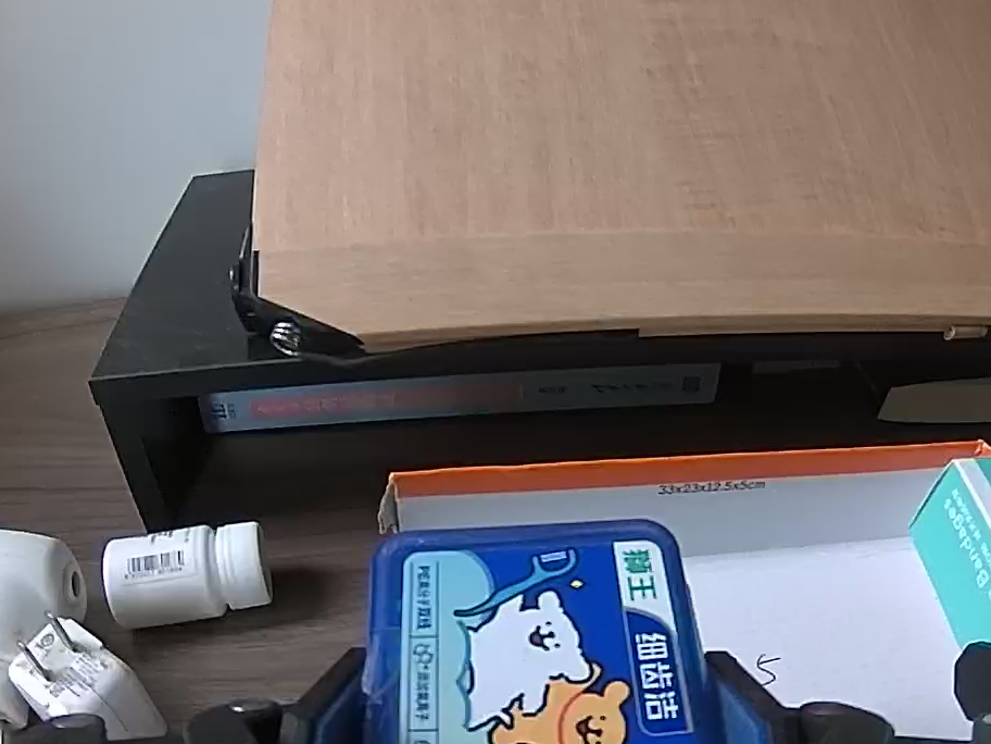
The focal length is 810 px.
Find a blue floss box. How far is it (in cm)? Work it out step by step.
Position in the image: (540, 734)
Edges: (365, 720), (718, 720)
Size in pixels = 718 - 365 = 353 px
Actual size ≈ 5.5 cm
Distance from the camera = focal length × actual size / size in pixels = 810 × 5.5 / 353 = 12.6 cm
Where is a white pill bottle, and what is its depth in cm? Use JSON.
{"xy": [172, 577], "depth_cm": 24.4}
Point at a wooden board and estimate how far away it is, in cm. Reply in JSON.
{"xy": [557, 96], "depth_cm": 28.4}
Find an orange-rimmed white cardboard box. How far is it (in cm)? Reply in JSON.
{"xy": [805, 577], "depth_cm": 27.6}
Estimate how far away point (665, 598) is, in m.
0.14
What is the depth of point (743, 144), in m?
0.29
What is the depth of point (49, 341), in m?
0.39
